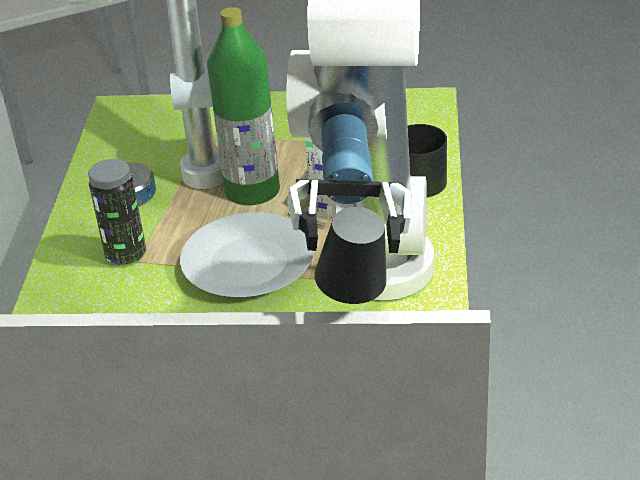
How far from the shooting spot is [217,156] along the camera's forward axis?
192.3 cm

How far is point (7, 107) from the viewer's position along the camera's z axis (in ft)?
12.411

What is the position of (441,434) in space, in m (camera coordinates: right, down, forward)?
(0.143, 0.228, 1.412)

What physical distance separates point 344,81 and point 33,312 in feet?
1.987

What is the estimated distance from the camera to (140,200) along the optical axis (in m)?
1.884

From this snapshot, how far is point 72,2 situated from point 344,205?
0.579 metres

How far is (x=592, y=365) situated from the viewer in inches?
107.25

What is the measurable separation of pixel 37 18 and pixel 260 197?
1.651 meters

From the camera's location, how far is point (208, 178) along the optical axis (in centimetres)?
189.8

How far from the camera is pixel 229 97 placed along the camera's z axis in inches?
69.03

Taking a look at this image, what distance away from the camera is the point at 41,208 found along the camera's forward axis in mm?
3342

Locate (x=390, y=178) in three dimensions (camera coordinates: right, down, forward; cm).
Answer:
(9.0, -7.9, 154.1)

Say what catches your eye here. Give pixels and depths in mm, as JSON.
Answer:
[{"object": "plate", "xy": [245, 255], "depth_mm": 1768}, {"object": "cup", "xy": [353, 257], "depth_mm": 1252}]

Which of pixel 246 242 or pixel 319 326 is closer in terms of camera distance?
pixel 319 326

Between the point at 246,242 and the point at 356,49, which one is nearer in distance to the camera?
the point at 356,49

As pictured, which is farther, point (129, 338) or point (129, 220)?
point (129, 220)

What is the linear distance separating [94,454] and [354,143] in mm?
498

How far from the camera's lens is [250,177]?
72.42 inches
